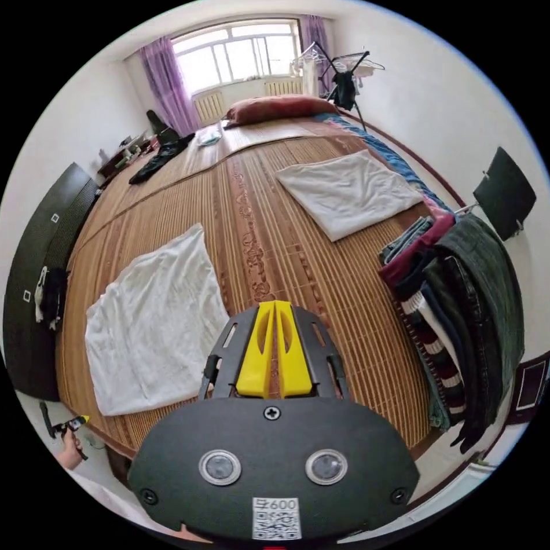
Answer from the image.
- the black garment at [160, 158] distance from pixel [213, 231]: 90.2 centimetres
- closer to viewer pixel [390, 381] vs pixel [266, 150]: pixel [390, 381]
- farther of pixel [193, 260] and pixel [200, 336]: pixel [193, 260]
